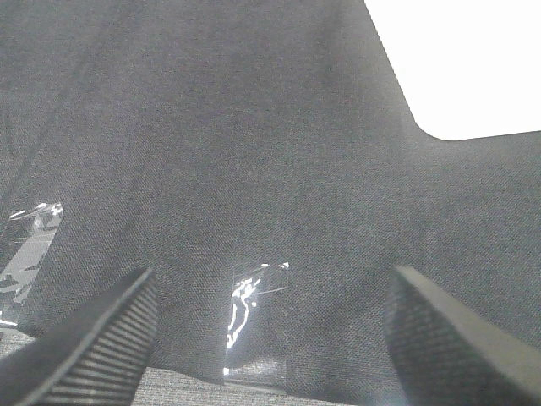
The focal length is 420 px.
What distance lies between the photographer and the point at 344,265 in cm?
35.6

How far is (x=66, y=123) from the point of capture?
446 mm

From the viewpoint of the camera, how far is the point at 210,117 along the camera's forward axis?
0.45 metres

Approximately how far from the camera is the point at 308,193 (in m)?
0.40

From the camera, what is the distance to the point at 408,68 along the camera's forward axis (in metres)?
0.48

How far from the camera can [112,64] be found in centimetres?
49.7

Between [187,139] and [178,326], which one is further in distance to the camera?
[187,139]

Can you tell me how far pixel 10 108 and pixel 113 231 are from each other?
207 mm

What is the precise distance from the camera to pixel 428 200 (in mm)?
387

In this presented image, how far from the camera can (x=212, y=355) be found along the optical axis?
321mm

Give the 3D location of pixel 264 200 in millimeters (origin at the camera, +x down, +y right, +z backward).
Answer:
(11, -6, -392)

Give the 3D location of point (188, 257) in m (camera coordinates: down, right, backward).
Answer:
(0.059, -0.070, -0.363)

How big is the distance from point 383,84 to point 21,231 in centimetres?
38.7

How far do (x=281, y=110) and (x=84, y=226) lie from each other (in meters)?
0.23

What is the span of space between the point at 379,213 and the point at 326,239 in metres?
0.06

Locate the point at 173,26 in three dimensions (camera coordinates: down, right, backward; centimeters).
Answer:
(-20.2, -12.1, -53.3)

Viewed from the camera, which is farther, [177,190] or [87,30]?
[87,30]

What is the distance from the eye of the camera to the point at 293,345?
32.3cm

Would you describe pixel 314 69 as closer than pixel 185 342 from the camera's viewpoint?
No

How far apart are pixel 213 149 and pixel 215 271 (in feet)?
0.43

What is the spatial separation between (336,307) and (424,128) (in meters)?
0.21
